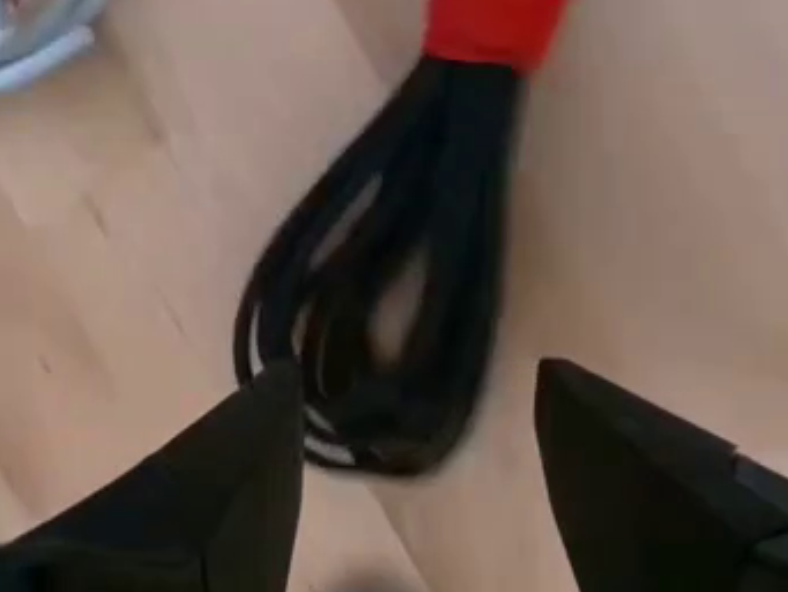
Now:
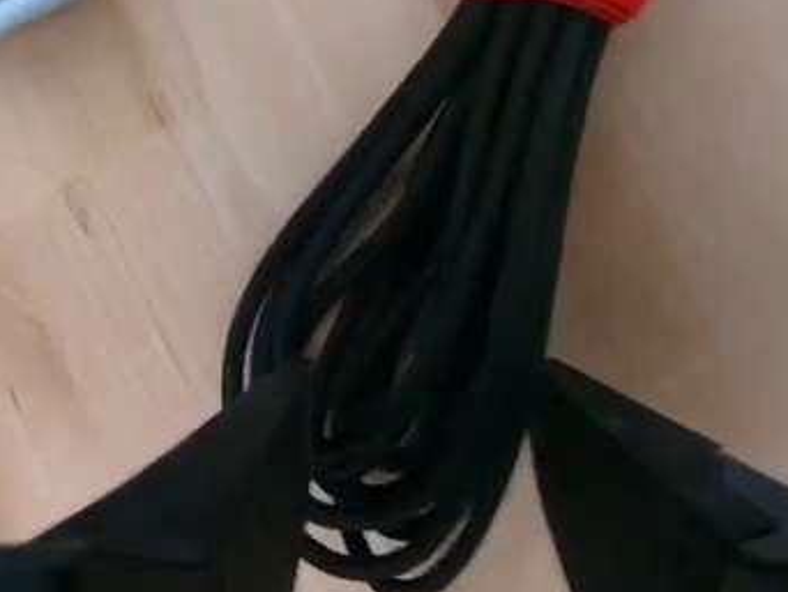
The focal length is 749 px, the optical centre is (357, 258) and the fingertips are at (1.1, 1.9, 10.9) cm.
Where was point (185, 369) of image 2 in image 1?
[192, 340]
